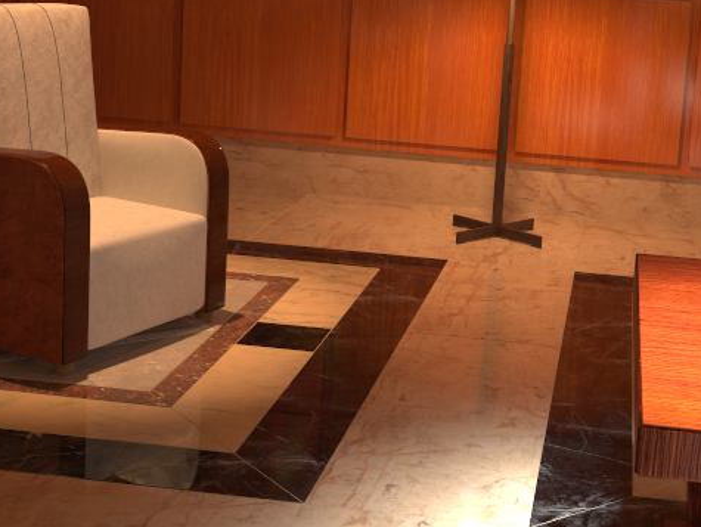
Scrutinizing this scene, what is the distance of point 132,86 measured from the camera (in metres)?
6.31

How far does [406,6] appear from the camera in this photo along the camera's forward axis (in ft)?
19.5

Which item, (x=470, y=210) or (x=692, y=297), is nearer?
(x=692, y=297)

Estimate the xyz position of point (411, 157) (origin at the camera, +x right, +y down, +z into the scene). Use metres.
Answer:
(0.28, -0.50, 6.16)

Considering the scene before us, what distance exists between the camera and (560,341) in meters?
4.19

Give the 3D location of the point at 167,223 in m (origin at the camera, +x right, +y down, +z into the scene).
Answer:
(-0.54, -0.12, 3.99)

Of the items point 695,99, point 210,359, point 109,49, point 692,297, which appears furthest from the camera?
point 109,49

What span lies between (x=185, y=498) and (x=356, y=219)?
2917 millimetres

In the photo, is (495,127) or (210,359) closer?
(210,359)

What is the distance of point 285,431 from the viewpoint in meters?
3.39

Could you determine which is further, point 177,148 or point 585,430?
point 177,148

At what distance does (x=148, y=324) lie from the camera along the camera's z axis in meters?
3.97

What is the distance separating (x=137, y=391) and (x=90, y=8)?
123 inches

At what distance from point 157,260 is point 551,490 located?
56.8 inches

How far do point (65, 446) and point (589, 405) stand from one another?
1.39m

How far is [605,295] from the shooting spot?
15.6 ft

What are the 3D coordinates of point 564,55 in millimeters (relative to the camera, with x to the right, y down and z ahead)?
(970, -945, 5845)

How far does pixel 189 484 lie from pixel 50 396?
681 mm

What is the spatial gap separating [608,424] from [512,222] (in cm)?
223

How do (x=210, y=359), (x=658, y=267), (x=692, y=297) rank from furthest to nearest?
(x=210, y=359)
(x=658, y=267)
(x=692, y=297)

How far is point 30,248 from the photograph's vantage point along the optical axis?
12.0ft

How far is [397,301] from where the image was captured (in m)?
4.56

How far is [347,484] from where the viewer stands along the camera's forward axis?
3.09 metres
